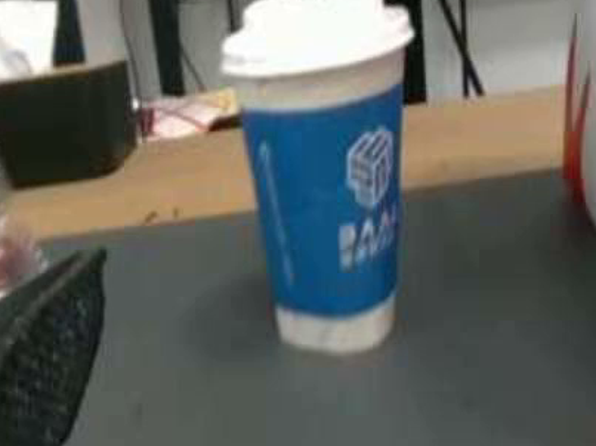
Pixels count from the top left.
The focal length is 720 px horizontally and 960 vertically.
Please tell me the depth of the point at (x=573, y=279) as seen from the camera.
0.376 m
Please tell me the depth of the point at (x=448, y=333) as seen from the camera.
0.356 m
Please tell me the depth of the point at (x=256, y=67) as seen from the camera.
0.322 m
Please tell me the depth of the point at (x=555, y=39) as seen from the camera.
2.683 m
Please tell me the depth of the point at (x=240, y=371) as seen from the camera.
0.369 m
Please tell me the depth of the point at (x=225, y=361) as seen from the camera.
0.380 m
